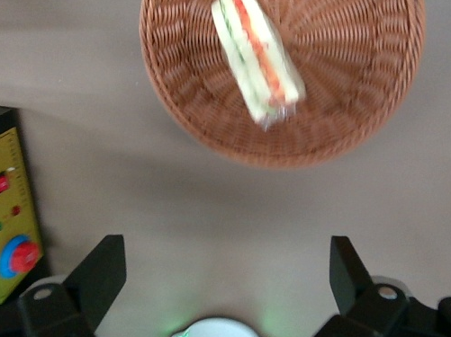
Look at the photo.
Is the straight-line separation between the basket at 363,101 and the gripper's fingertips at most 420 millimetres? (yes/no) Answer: yes
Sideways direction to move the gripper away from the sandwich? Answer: left
